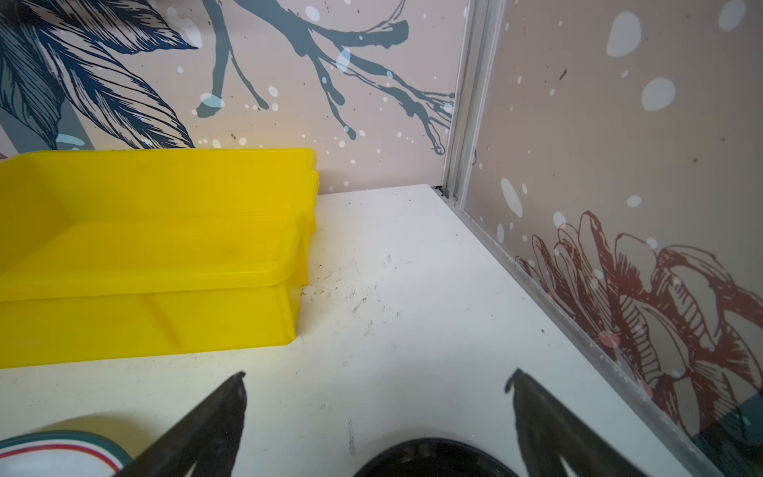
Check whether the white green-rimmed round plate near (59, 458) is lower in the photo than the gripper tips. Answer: yes
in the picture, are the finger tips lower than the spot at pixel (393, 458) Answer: no
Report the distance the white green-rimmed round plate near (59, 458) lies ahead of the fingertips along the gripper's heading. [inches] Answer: 1.4
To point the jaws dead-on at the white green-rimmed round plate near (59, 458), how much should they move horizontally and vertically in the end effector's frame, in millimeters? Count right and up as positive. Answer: [-216, -118]
